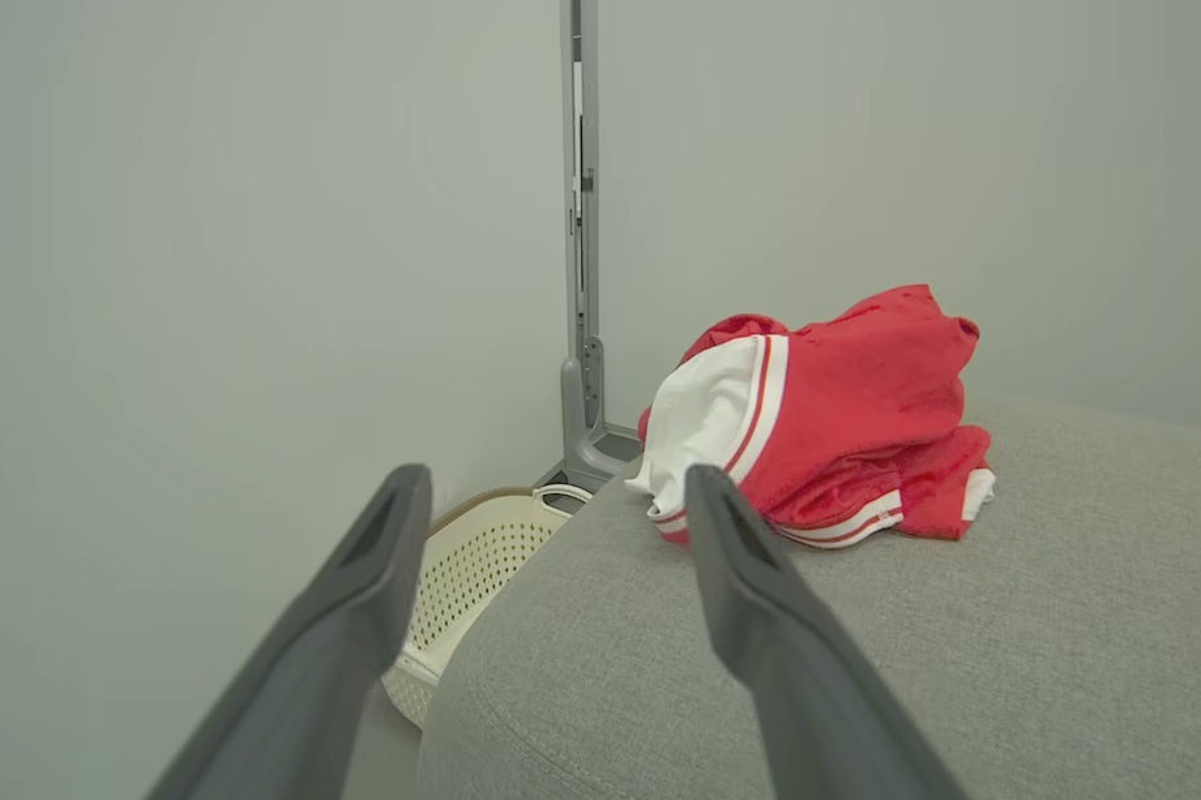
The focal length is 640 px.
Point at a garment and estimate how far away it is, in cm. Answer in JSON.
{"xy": [817, 409], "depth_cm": 36.1}
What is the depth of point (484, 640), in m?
0.355
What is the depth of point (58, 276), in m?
0.401
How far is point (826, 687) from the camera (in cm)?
6.9
